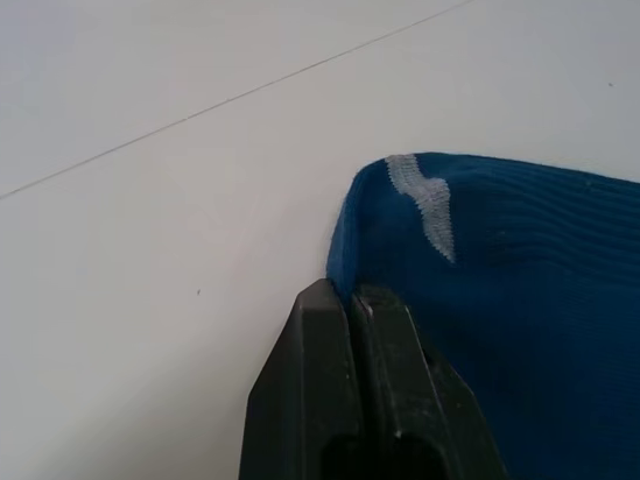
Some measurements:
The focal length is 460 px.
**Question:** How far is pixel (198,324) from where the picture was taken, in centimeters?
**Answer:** It's 9.9 cm away.

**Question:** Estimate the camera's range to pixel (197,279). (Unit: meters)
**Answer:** Somewhere near 0.106 m.

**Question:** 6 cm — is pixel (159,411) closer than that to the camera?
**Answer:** no

